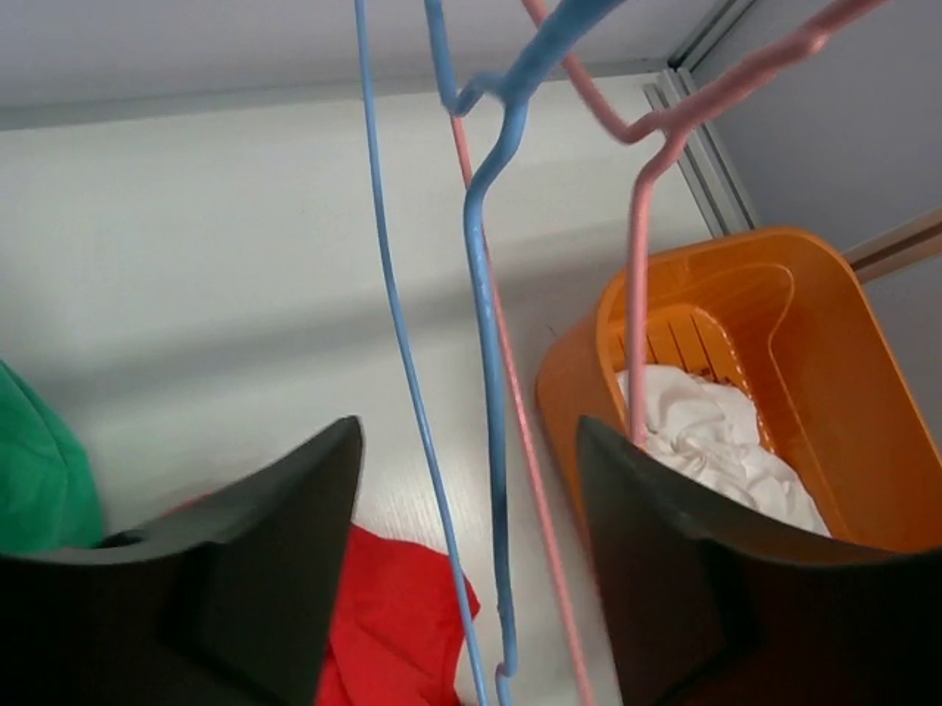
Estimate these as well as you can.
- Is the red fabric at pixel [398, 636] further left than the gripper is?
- yes
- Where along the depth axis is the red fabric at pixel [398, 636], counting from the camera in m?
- 0.433 m
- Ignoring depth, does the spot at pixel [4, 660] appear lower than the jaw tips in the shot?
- yes
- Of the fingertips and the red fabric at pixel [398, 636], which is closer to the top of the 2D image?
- the fingertips
